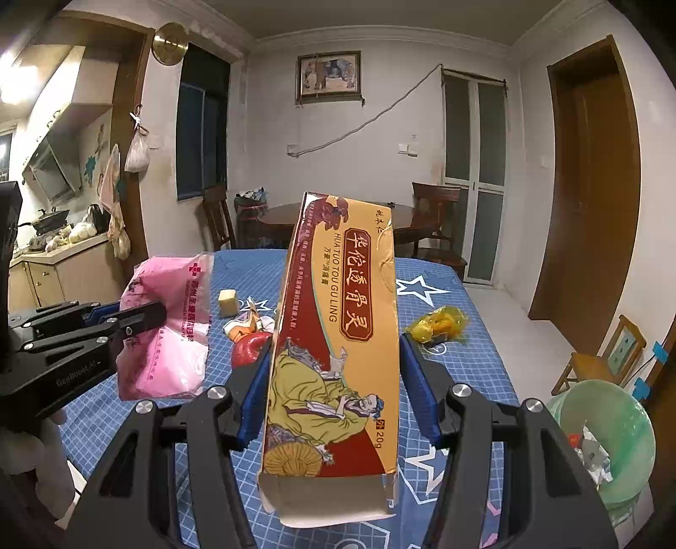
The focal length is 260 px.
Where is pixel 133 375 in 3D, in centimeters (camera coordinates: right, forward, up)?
(-14.0, 12.5, -6.4)

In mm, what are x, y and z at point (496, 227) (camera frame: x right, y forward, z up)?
(1494, 2142, 507)

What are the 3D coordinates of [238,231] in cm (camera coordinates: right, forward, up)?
(-97.0, 230.4, 46.0)

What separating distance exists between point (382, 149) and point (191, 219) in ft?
5.575

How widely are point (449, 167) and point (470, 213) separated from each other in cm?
47.0

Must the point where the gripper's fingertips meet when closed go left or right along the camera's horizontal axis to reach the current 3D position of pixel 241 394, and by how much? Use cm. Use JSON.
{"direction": "left", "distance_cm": 3.4}

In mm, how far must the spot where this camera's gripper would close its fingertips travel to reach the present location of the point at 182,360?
104

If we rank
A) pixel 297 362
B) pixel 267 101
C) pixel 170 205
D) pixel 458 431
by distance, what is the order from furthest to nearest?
1. pixel 267 101
2. pixel 170 205
3. pixel 297 362
4. pixel 458 431

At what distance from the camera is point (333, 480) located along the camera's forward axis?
0.230 ft

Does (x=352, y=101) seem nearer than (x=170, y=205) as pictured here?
No

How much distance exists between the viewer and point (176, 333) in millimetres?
149

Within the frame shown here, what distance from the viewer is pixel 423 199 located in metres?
2.040

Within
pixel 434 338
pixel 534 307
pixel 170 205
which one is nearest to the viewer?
pixel 434 338

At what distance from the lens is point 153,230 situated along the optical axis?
132.5 cm

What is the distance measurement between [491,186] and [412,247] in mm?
990

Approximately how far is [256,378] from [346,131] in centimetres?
239.7

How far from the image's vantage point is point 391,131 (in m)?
1.985

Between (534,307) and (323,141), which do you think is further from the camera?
(323,141)

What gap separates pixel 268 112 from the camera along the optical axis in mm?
2094

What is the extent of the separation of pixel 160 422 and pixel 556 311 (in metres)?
2.396

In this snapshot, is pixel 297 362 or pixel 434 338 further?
pixel 434 338

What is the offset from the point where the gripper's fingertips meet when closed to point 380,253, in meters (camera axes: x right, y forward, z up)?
(0.019, 0.002, 0.050)

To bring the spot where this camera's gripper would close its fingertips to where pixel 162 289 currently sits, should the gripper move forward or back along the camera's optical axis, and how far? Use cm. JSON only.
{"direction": "forward", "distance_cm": 2.4}

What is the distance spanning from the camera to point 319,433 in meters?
0.079

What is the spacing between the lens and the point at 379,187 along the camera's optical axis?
7.184 feet

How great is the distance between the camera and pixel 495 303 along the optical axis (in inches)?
79.85

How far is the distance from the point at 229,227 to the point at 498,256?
2.518m
